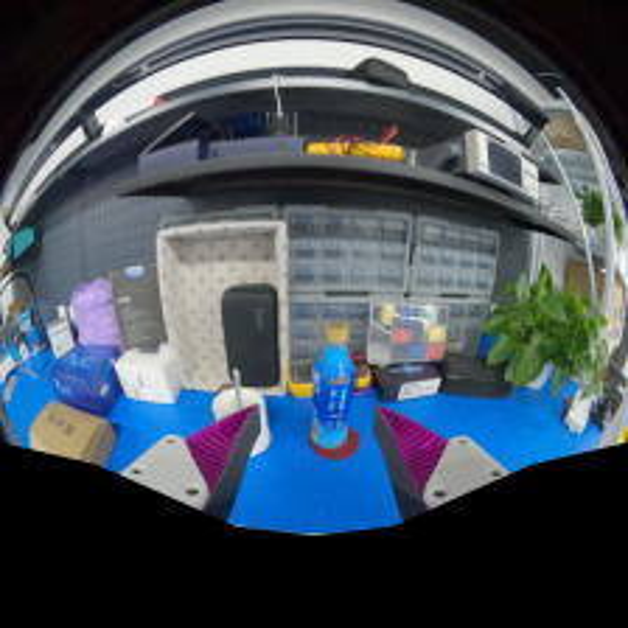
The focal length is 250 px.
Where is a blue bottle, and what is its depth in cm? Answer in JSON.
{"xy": [335, 371], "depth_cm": 31.2}
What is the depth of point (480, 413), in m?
0.412
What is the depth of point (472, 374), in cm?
44.9
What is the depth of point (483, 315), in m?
0.569
